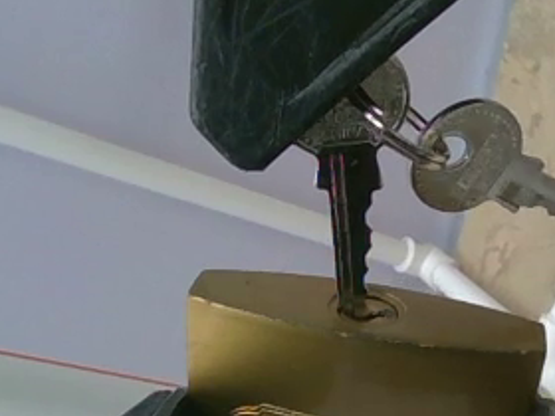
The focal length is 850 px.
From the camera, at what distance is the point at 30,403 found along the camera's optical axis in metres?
0.28

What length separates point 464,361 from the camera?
0.12 metres

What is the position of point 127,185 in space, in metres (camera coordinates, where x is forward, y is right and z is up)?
(0.685, -0.112, 0.016)

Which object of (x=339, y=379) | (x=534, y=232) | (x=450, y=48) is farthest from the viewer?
(x=450, y=48)

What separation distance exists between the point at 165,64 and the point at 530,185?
0.59m

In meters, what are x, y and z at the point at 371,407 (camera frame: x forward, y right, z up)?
(0.128, 0.015, -0.031)

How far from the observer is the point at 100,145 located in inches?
26.01

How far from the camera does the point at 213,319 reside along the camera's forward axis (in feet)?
0.44

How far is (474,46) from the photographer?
0.84 m

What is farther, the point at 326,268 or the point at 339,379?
the point at 326,268

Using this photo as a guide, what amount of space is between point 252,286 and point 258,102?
0.03 m

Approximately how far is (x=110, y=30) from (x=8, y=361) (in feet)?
1.45

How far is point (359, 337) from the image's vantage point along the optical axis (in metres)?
0.13

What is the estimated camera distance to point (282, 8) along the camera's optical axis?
0.375 ft

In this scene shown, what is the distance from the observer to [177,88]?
0.70 m

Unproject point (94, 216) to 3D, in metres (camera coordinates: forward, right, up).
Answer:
(0.676, -0.136, -0.008)

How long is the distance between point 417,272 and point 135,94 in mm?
293

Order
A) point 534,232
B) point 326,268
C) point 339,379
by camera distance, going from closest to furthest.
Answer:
1. point 339,379
2. point 534,232
3. point 326,268

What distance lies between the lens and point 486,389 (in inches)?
4.90

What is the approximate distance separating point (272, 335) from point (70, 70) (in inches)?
22.47

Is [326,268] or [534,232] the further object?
[326,268]

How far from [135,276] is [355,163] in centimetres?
58.0
